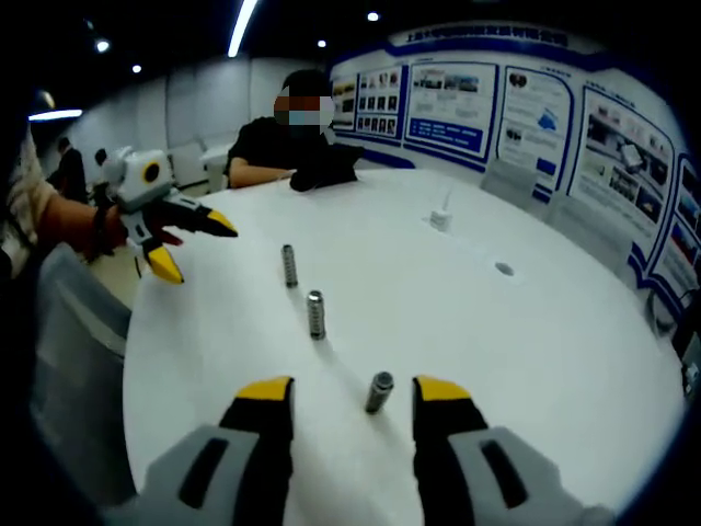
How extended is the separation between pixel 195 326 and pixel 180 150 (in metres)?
4.723

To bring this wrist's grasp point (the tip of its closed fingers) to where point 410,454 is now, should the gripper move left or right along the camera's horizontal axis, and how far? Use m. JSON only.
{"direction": "right", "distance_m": 0.041}

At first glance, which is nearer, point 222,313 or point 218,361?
point 218,361

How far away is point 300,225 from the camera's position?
1.437 ft

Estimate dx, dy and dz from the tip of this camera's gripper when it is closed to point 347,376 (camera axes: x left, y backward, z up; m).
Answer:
(0.010, -0.071, -0.035)

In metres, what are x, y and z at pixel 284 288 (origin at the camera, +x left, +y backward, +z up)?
(0.090, -0.288, -0.023)

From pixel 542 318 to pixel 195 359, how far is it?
460mm

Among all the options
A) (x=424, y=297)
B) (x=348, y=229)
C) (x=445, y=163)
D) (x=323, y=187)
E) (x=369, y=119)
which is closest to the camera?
(x=424, y=297)

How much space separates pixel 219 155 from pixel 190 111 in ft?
9.343

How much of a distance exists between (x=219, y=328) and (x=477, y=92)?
8.292 ft

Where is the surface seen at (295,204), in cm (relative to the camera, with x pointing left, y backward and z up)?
(14.2, -52.9, 16.1)

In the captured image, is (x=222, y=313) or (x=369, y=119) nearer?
(x=222, y=313)

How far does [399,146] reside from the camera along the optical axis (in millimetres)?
2636

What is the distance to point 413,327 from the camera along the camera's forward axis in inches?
9.81

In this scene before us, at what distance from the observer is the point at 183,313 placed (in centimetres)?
23.1

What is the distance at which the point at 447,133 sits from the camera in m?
1.974

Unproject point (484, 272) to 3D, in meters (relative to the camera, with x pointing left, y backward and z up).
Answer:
(-0.221, -0.347, -0.002)

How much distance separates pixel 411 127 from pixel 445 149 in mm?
583

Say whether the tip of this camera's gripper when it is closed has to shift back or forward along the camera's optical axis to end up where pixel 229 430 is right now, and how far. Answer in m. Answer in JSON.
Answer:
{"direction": "back", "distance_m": 0.069}

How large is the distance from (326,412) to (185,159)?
4.864m

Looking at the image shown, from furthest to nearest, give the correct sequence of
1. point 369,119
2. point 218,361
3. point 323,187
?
point 369,119 → point 323,187 → point 218,361

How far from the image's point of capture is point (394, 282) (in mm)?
312

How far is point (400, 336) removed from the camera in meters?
0.238

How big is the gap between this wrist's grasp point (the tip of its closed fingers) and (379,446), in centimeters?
8.1

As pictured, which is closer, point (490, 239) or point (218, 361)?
point (218, 361)

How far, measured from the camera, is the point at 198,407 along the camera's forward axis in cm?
14.7

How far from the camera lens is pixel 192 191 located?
325.7 cm
